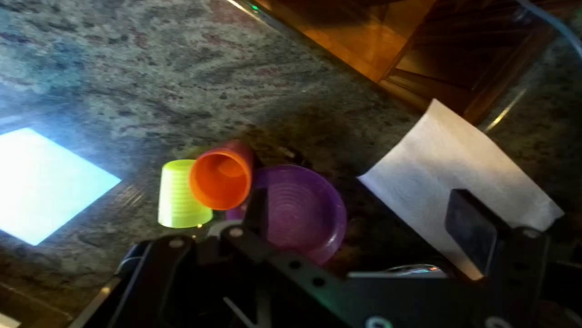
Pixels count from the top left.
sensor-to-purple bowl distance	52.9 cm
